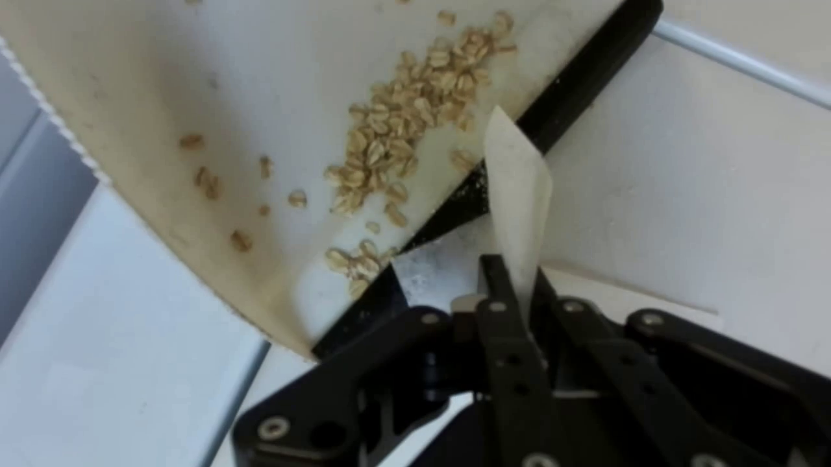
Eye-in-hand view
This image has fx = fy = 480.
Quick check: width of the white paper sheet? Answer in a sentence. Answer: A gripper closing on the white paper sheet needs an opening of about 19mm.
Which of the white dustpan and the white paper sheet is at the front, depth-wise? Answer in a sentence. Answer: In the comparison between the white dustpan and the white paper sheet, the closer to the camera is the white paper sheet.
